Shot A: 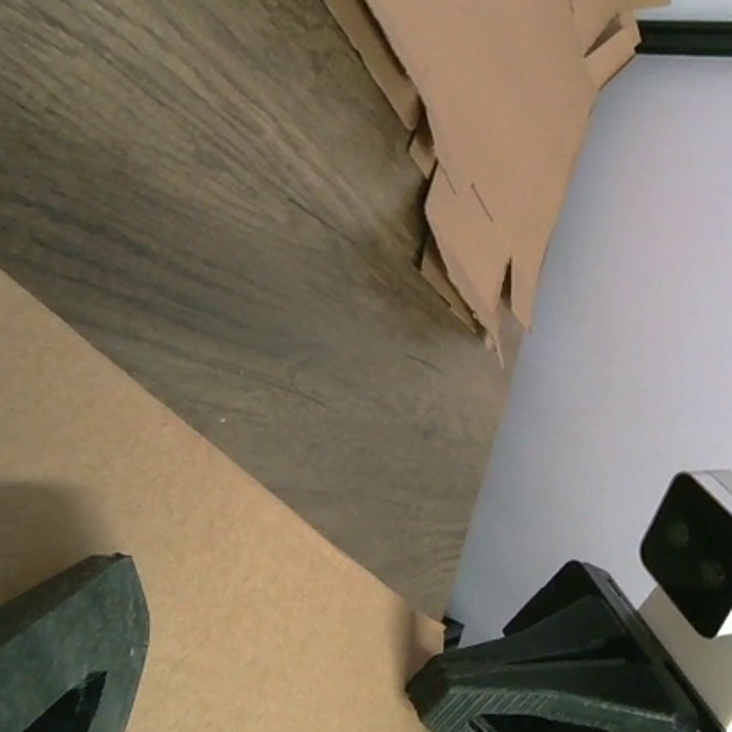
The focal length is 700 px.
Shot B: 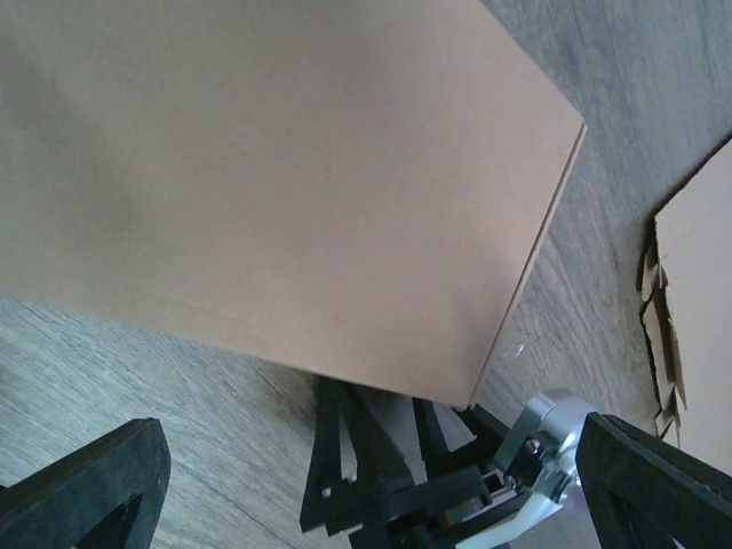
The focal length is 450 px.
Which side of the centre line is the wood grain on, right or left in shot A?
left
